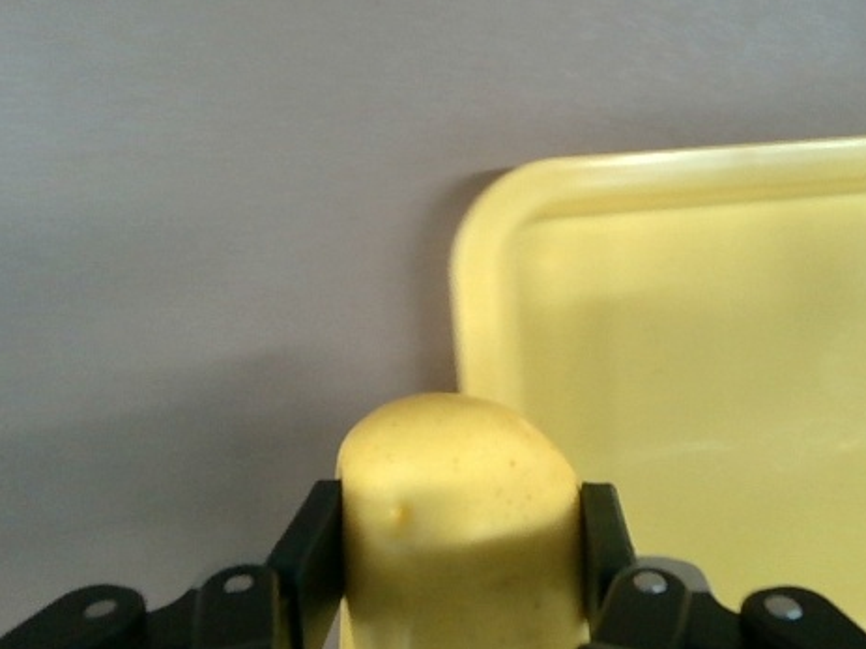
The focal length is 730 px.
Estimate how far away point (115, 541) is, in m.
0.25
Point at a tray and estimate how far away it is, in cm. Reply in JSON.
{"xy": [823, 352], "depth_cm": 28.2}
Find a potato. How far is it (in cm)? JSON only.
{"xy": [461, 625], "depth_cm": 13.0}
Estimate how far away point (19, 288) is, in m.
0.23
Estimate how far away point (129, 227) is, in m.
0.23
